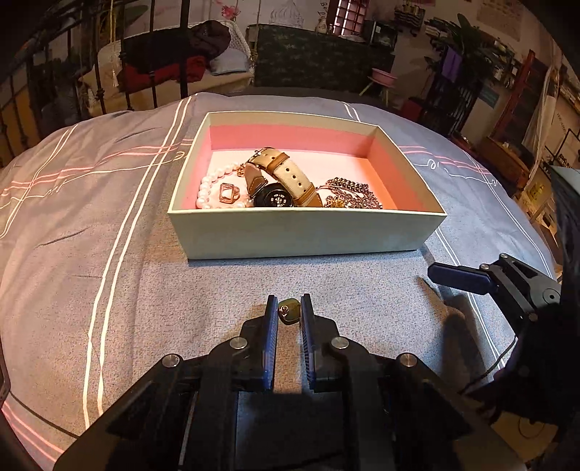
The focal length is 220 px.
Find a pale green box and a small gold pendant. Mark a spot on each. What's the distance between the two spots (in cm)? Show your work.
Pale green box: at (308, 232), depth ≈ 13.9 cm
Small gold pendant: at (288, 313), depth ≈ 12.6 cm
Difference across the image ≈ 5.0 cm
Depth difference = 13.9 − 12.6 = 1.3 cm
Total distance = √(difference across the image² + depth difference²) = √(5.0² + 1.3²) = 5.2 cm
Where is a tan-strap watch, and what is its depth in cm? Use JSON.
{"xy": [281, 181], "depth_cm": 13.1}
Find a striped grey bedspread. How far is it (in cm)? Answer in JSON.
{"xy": [109, 254], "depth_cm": 14.3}
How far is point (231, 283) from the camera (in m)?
0.14
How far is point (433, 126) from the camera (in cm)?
163.0
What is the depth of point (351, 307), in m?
0.14
